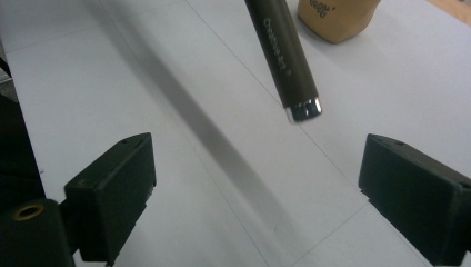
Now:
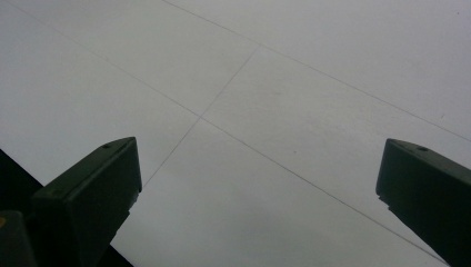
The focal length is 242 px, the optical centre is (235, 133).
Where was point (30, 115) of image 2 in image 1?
hidden
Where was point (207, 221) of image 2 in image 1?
out of view
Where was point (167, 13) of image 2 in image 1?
[272, 114]
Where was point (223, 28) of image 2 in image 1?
[329, 159]
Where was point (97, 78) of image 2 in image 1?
[176, 165]
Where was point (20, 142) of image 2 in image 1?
hidden
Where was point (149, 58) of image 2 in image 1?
[239, 164]
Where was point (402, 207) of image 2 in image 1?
on the gripper
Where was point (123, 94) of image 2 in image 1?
[198, 200]
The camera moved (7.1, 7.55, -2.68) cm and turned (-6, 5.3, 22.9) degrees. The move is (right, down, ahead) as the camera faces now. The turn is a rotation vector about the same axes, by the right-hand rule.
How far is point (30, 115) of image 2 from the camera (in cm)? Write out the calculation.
Match in image 1: hidden, so can't triangulate
Depth ≈ 20.4 cm
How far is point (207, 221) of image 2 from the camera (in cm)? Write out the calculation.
Match in image 1: out of view, so can't triangulate
Depth ≈ 16.3 cm
